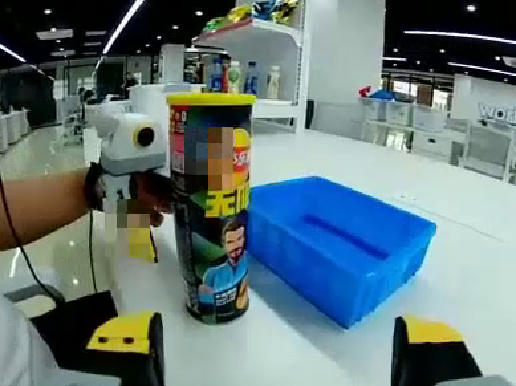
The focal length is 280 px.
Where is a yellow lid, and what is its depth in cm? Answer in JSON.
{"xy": [182, 97], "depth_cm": 17.1}
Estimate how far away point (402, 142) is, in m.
2.62
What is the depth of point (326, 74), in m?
2.81
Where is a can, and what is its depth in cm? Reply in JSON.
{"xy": [208, 122], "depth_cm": 17.5}
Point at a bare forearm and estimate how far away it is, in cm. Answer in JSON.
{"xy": [41, 195], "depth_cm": 26.1}
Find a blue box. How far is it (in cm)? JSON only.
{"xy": [341, 246], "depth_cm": 39.6}
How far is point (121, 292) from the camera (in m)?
0.26
